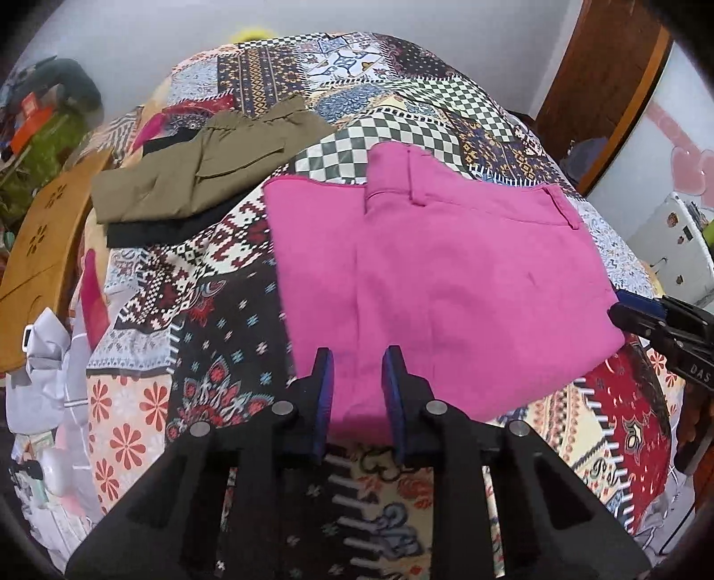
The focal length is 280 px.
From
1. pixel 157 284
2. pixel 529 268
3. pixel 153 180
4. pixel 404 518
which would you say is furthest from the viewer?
pixel 153 180

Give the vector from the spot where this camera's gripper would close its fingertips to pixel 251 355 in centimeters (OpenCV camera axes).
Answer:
(-5.7, 0.2, 0.5)

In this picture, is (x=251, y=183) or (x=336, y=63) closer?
(x=251, y=183)

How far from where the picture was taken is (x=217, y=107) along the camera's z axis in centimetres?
39.5

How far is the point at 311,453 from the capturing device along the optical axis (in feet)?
0.206

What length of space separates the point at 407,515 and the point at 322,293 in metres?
0.105

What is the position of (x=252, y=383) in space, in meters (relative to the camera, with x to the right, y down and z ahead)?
(-0.054, 0.049, 0.126)

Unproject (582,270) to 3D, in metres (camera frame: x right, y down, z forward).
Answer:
(0.163, -0.012, 0.151)

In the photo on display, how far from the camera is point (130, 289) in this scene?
217 millimetres

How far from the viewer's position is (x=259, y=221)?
8.91 inches

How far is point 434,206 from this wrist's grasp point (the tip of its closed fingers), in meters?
0.091

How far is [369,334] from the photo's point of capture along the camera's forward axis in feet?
0.371

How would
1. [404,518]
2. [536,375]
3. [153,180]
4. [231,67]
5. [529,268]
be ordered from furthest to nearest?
1. [231,67]
2. [153,180]
3. [529,268]
4. [536,375]
5. [404,518]

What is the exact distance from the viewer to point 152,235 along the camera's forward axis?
0.814 ft

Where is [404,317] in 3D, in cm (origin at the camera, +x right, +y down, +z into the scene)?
(1.9, 1.3, 11.3)

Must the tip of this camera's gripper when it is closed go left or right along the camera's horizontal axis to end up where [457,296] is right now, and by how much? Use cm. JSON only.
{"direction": "right", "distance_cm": 4.4}

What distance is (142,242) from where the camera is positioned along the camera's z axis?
0.242 metres

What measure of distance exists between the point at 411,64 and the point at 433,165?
0.521 meters

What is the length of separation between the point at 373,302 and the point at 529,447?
0.276 feet

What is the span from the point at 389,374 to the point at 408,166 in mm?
121

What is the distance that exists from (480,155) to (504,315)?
11.21 inches

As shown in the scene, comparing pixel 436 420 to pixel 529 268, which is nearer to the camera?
pixel 436 420

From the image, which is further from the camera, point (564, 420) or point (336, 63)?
point (336, 63)

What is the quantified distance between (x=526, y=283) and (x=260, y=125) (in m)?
0.371

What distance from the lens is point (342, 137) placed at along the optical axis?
0.810 feet

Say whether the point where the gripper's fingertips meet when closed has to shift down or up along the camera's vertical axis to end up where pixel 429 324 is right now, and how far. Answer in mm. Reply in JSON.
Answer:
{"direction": "up", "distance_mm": 19}

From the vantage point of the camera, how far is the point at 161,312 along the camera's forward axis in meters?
0.220
